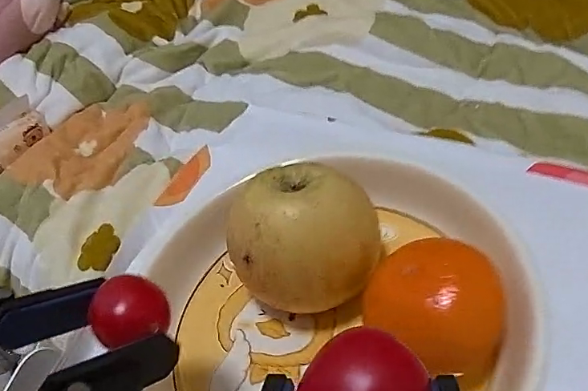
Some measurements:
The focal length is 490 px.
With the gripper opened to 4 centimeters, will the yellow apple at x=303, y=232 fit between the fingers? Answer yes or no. no
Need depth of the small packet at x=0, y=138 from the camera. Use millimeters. 625
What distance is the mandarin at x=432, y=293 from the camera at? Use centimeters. 18.7
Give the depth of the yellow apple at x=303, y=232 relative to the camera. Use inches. 8.1
